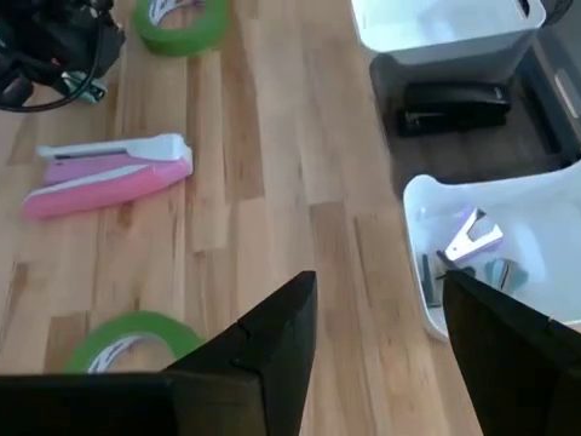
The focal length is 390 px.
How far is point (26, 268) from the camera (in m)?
0.405
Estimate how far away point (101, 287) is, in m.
0.394
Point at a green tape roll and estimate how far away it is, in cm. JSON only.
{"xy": [184, 41], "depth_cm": 50.4}
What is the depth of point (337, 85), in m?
0.485
